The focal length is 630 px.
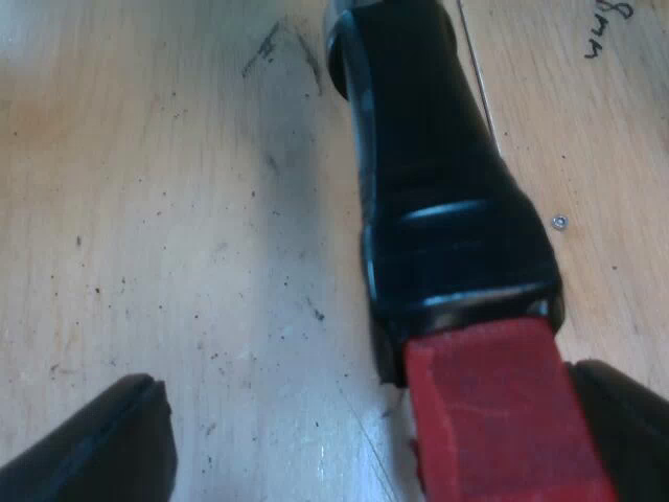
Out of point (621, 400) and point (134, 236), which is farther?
point (134, 236)

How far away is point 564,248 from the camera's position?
0.24m

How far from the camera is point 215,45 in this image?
29.7 centimetres

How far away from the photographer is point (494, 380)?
0.08 meters

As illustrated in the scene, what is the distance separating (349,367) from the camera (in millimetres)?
232

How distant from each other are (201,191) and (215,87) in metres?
0.05

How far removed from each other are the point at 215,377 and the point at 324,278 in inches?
2.17

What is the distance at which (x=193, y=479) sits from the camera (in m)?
0.22

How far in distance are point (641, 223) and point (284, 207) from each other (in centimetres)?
13.9

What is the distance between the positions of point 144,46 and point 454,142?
0.793 feet

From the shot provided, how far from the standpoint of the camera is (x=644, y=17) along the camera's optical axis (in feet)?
0.93

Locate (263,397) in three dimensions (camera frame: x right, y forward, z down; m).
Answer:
(-0.029, 0.231, 0.048)

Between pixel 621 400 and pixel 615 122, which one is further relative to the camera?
pixel 615 122

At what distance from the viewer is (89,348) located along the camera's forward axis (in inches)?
9.62

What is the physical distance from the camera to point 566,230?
0.810 feet

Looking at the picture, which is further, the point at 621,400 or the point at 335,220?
the point at 335,220

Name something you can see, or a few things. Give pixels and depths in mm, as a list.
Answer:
- wooden table (157, 208): 266 mm
- tiny metal nut (559, 222): 248 mm

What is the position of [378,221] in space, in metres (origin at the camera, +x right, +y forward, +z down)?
(0.005, 0.096, -0.007)
